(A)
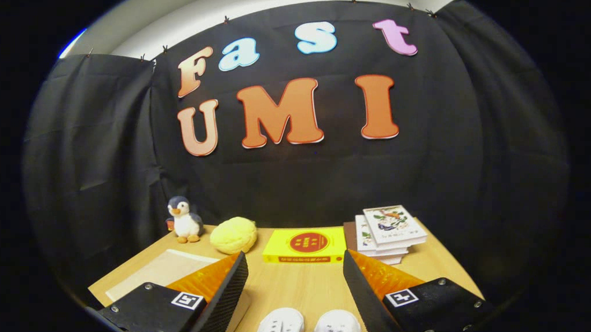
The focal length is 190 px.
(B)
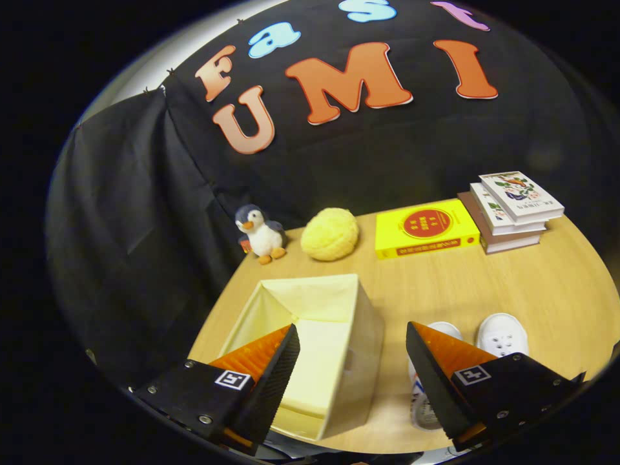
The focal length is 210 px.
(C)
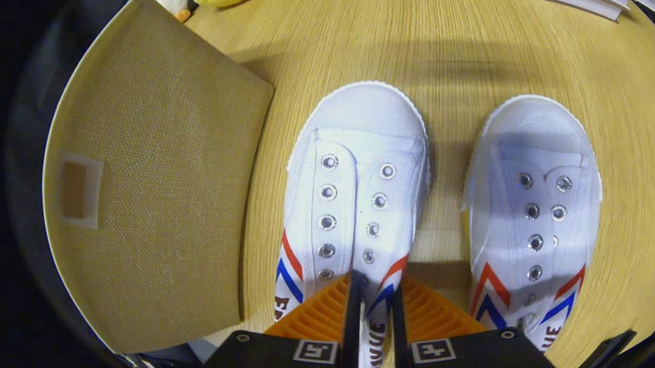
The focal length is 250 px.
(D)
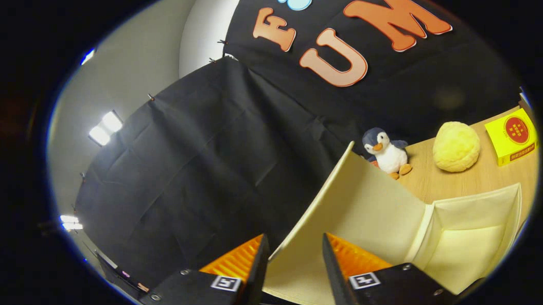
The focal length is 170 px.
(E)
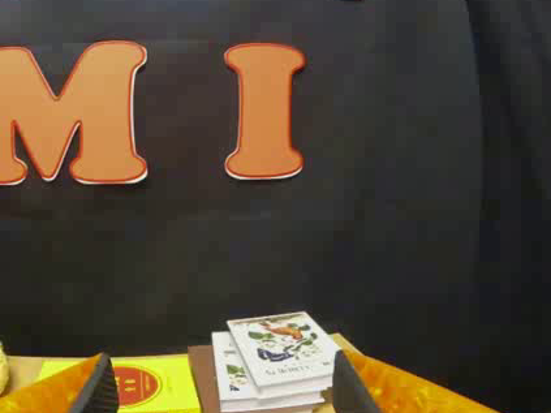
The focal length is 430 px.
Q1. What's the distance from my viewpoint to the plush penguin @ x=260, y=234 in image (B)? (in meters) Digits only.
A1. 0.715

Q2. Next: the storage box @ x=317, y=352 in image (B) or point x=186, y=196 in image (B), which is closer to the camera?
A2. storage box @ x=317, y=352 in image (B)

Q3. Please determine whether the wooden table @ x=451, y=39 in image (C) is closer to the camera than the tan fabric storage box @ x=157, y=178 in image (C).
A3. no

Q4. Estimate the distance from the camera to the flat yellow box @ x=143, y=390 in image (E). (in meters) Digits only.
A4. 0.595

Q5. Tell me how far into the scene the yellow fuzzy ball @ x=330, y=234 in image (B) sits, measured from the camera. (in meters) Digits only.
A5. 0.541

